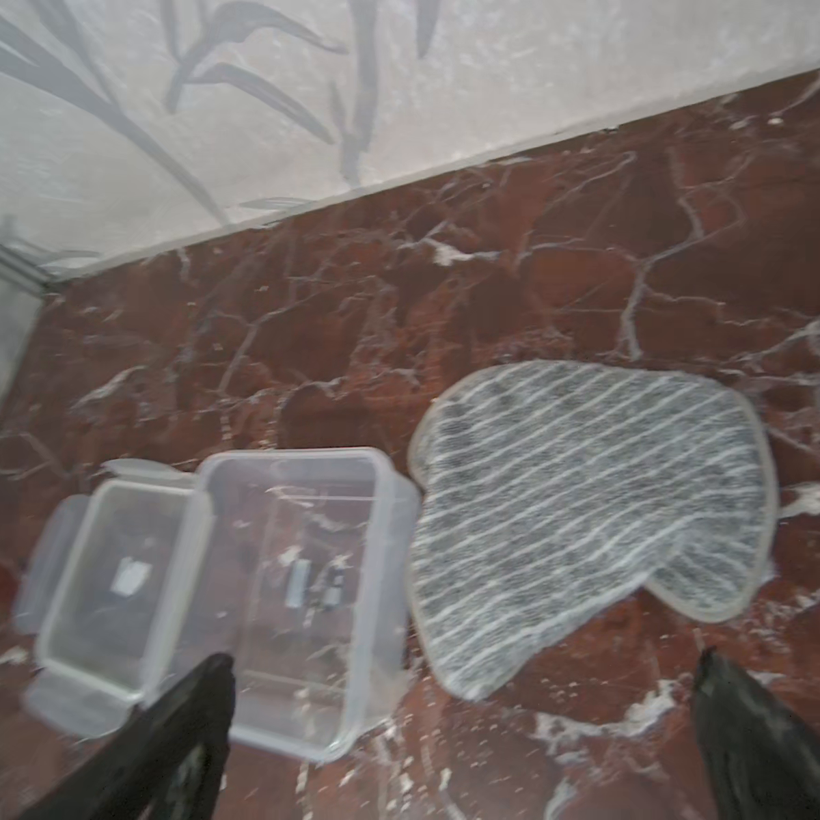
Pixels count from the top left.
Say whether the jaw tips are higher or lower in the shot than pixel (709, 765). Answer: Higher
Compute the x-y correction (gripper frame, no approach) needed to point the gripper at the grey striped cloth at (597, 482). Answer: Right by 0.090 meters and down by 0.093 meters
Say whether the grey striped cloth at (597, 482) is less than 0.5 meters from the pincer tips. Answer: Yes
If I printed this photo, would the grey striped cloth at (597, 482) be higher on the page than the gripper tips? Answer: Yes
